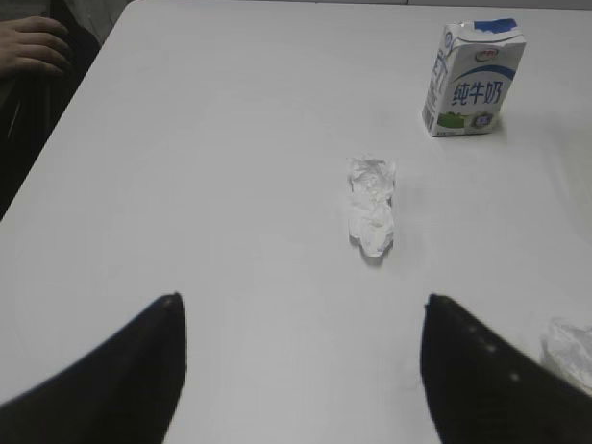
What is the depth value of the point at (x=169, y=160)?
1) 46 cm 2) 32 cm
1
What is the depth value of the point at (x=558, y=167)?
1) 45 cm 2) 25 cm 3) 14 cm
1
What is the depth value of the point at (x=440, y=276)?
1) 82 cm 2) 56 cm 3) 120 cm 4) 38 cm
4
